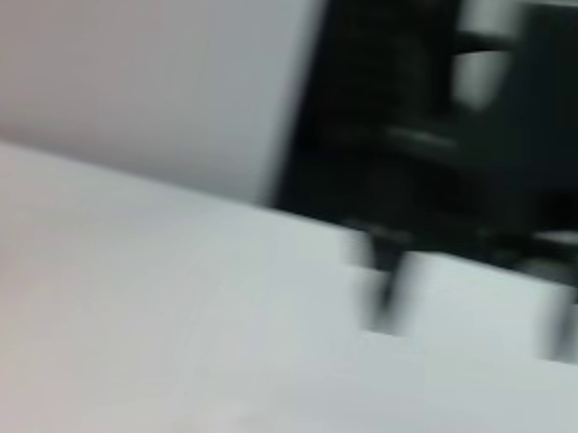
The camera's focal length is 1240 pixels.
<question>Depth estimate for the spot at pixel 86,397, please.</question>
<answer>I'd say 0.57 m.</answer>
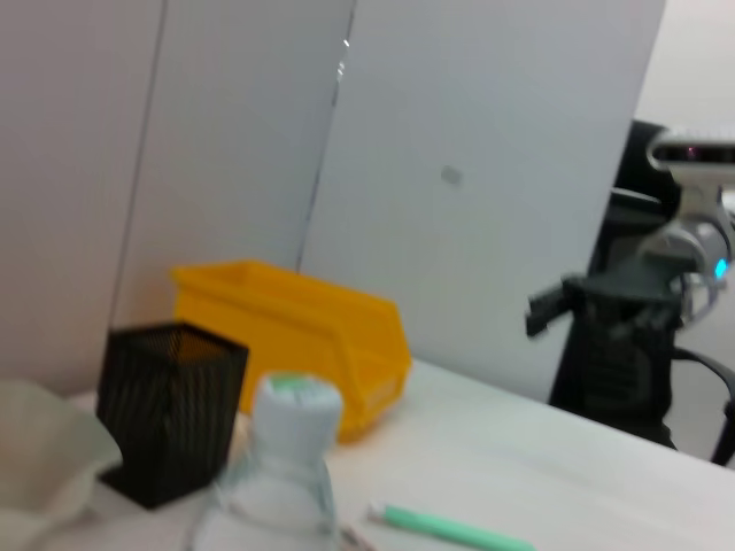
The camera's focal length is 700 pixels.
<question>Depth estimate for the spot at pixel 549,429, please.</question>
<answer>I'd say 0.80 m.</answer>
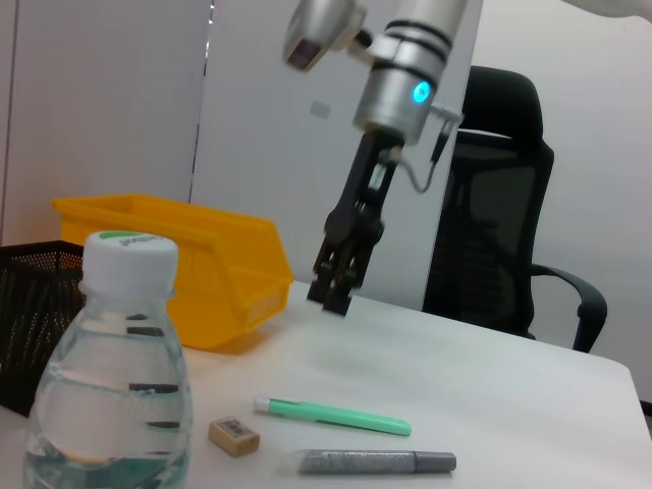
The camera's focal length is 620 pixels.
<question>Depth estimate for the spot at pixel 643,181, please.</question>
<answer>I'd say 2.35 m.</answer>
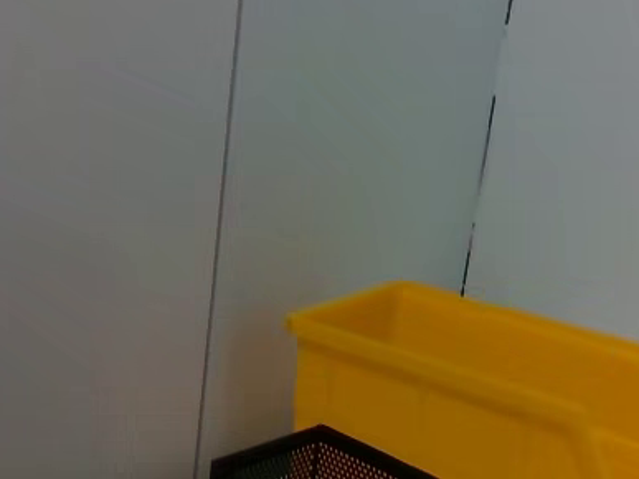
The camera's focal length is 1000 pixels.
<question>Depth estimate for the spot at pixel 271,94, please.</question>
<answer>I'd say 0.61 m.</answer>
